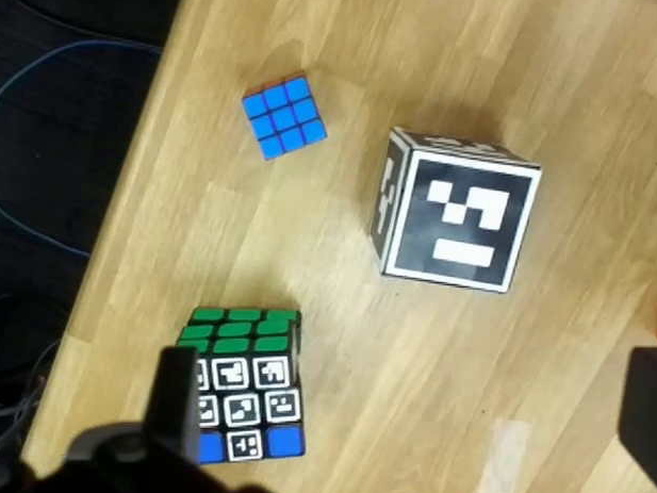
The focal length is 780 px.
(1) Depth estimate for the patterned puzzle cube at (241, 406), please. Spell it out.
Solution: thirty-five centimetres
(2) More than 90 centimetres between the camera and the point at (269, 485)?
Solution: no
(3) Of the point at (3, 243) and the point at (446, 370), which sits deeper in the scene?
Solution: the point at (3, 243)
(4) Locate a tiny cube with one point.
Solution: (283, 118)
